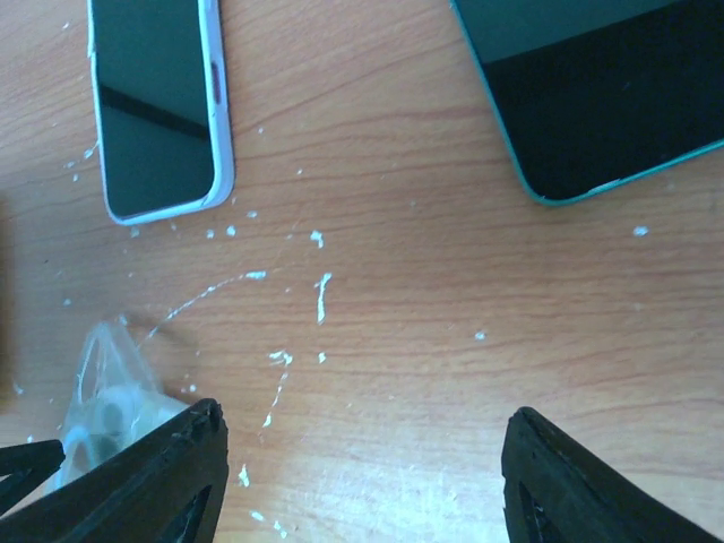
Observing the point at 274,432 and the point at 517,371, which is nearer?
the point at 517,371

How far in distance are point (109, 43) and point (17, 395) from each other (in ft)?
0.710

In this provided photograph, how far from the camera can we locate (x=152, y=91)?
207 mm

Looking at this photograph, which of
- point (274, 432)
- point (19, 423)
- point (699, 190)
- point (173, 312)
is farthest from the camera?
point (19, 423)

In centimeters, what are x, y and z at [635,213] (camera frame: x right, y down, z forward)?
(8.4, -1.7, 13.5)

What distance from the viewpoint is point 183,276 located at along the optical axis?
0.700 ft

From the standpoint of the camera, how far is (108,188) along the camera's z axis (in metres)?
0.219

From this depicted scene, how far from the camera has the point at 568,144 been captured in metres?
0.137

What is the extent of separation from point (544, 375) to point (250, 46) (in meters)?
0.182

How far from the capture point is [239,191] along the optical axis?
0.200 metres

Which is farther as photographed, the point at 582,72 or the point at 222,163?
the point at 222,163

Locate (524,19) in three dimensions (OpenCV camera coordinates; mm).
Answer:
(53, -81, 142)

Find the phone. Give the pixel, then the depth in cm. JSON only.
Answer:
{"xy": [158, 102], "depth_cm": 20.5}

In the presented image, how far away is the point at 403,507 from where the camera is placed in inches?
6.53

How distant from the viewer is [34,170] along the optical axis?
26.6 centimetres

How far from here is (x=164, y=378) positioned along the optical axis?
21.8 centimetres

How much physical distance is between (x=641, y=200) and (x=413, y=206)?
0.241ft

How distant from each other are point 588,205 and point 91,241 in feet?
0.803
